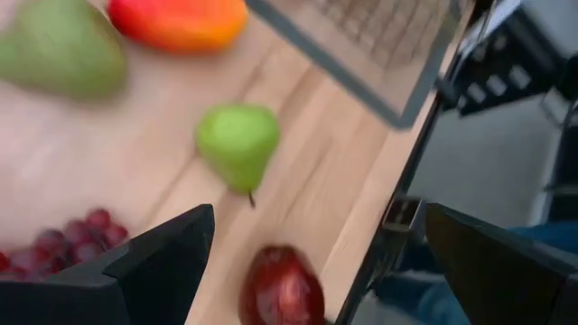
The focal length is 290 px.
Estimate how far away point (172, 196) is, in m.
0.28
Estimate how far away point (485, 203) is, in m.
1.71
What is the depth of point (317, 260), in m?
0.33
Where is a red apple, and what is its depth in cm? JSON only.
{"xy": [282, 289], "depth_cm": 24.1}
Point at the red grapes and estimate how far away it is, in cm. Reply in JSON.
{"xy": [62, 244], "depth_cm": 21.3}
